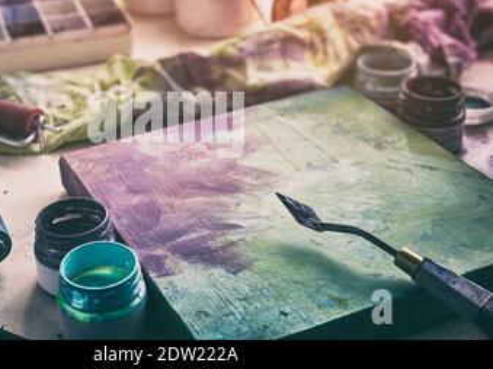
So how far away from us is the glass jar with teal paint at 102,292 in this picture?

Relative to the camera, the glass jar with teal paint at 102,292 sits at a depth of 655mm.

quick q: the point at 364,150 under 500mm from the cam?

No.

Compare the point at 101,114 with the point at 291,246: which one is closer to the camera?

Of the two, the point at 101,114 and the point at 291,246, the one nearest the camera is the point at 291,246.

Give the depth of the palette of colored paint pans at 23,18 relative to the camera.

From the lens, the palette of colored paint pans at 23,18 is about 921mm away.

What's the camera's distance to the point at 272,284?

Along the camera's viewing axis, the point at 272,284 is 676mm out.

